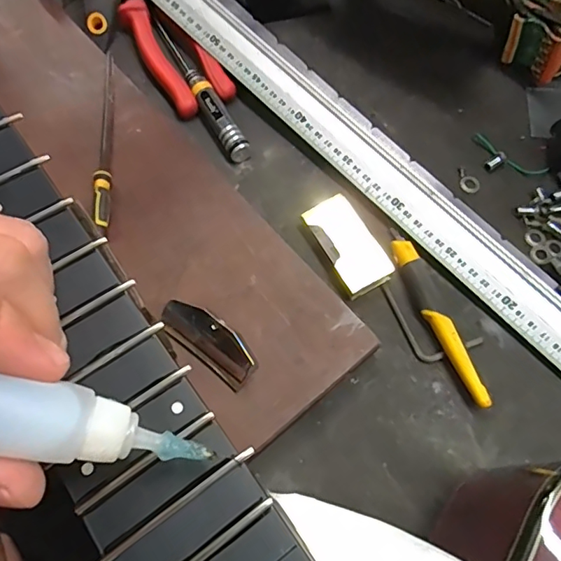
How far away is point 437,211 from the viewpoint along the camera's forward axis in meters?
0.347

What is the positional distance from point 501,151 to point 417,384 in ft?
0.657

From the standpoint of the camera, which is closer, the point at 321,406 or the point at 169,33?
the point at 321,406

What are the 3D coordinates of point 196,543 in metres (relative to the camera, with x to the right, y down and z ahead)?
(-0.027, 0.086, 0.162)

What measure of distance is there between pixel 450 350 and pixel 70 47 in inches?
14.36

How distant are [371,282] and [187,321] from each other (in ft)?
0.414

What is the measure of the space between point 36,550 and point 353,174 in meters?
0.305

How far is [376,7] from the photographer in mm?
452

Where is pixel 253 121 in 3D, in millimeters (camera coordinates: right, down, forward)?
(-22, -127, 397)

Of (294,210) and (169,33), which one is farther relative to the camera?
(169,33)

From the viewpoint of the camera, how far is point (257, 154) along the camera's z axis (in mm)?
385

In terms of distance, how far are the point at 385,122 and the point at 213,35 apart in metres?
0.155

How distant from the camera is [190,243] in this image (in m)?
0.326

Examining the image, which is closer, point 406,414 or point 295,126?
point 406,414

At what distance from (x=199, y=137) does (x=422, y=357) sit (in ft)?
0.769

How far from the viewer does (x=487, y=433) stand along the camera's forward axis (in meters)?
0.304

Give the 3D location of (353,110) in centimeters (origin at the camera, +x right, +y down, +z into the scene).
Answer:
(5.8, -13.4, 39.3)

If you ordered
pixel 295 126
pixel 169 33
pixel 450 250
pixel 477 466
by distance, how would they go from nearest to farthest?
pixel 477 466, pixel 450 250, pixel 295 126, pixel 169 33

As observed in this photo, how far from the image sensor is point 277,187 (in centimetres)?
37.0

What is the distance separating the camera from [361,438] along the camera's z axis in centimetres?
30.4

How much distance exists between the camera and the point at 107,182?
33.1cm

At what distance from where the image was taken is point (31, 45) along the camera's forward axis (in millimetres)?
390

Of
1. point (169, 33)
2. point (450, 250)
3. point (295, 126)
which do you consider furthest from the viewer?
point (169, 33)
